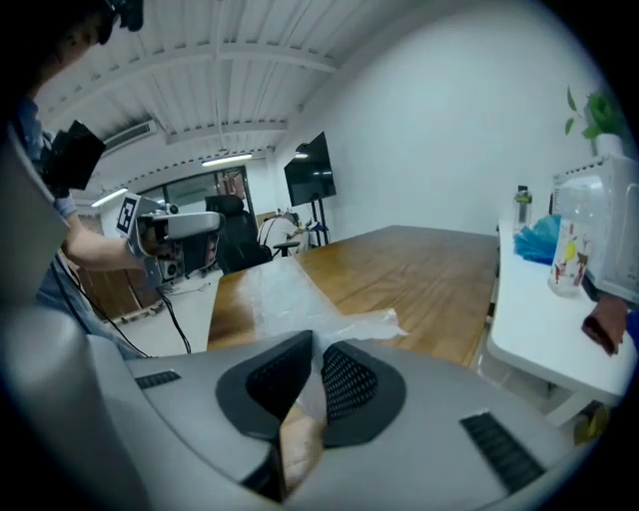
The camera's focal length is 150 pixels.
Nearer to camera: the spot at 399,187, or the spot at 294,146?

spot at 399,187

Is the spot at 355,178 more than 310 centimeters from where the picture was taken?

nope

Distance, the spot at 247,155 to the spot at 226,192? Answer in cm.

126

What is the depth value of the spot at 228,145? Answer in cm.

270

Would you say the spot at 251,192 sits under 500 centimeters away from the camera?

yep

